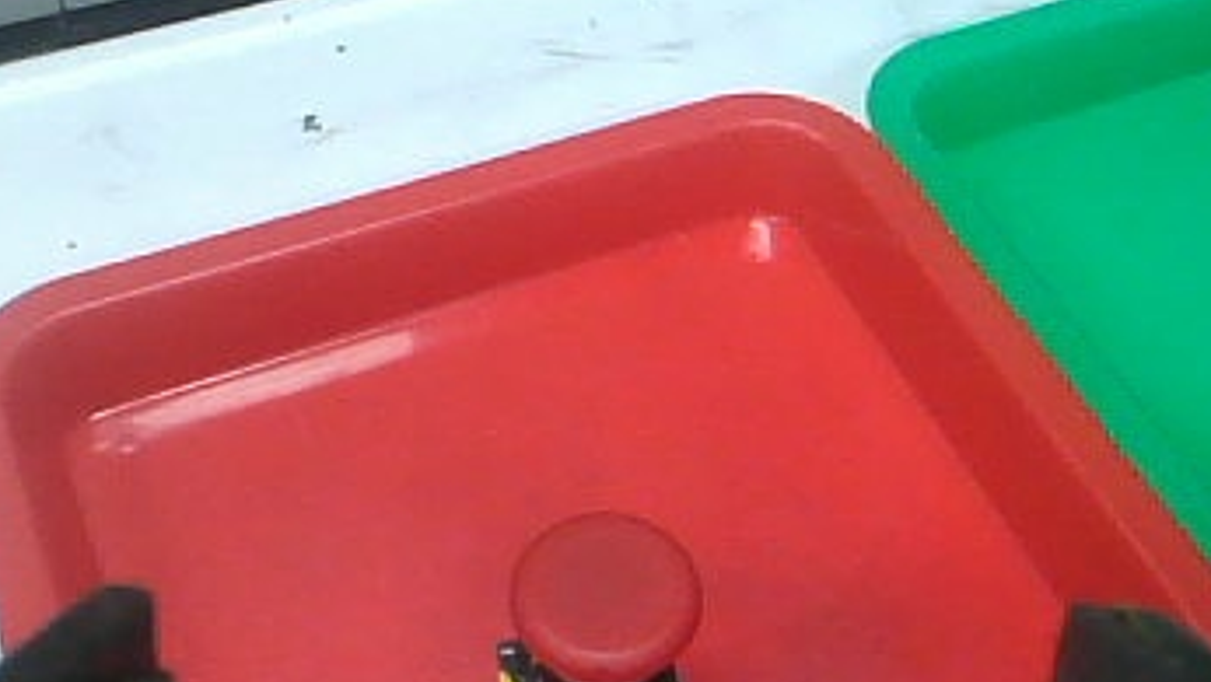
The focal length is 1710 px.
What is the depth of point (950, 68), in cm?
52.2
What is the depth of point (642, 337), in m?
0.480
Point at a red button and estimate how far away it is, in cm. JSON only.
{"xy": [603, 585], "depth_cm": 33.9}
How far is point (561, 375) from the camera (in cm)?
46.9
